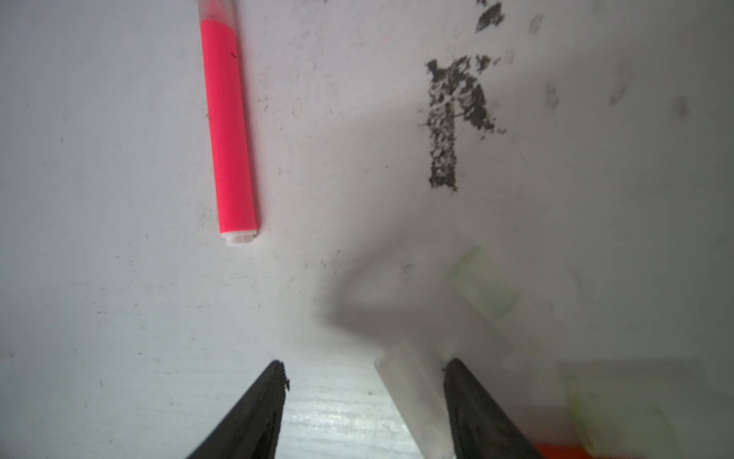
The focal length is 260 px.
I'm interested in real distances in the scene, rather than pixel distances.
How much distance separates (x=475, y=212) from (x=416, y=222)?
0.072 feet

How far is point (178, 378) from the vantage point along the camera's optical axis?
0.471 ft

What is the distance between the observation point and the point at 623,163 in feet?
0.266

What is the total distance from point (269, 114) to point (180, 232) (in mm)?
80

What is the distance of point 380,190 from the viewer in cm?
10.7

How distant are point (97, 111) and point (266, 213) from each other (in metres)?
0.148

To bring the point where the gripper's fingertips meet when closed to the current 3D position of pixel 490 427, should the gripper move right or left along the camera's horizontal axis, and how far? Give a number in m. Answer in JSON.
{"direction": "right", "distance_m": 0.032}

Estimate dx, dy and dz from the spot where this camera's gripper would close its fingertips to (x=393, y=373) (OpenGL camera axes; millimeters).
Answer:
(12, -6, -11)

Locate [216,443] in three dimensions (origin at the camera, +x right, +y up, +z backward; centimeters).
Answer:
(-3.5, -4.8, -6.0)

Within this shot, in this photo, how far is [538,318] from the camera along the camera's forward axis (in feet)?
0.290

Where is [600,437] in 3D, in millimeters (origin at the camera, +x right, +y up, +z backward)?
(74, -63, -82)

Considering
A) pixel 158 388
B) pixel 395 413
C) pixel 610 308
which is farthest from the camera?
pixel 158 388

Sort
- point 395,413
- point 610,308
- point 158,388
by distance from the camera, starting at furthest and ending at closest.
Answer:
point 158,388 > point 395,413 > point 610,308

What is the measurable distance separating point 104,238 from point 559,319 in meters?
0.246

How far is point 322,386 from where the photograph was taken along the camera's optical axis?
11.6 centimetres

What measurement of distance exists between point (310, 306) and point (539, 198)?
0.099 metres

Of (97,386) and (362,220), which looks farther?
(97,386)

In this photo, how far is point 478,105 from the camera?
0.095m

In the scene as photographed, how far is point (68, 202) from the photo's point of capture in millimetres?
178

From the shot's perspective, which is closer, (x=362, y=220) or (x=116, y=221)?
(x=362, y=220)

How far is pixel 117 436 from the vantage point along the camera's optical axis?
161 millimetres

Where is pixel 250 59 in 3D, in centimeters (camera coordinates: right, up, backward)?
(-5.7, 7.7, -12.7)

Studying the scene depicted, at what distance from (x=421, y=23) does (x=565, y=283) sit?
0.340 ft

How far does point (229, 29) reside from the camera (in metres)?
0.122

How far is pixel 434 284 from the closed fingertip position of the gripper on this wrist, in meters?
0.041

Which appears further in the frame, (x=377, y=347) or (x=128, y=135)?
(x=128, y=135)

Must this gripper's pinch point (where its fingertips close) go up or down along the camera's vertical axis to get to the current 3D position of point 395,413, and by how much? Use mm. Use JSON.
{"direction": "down", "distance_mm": 21}
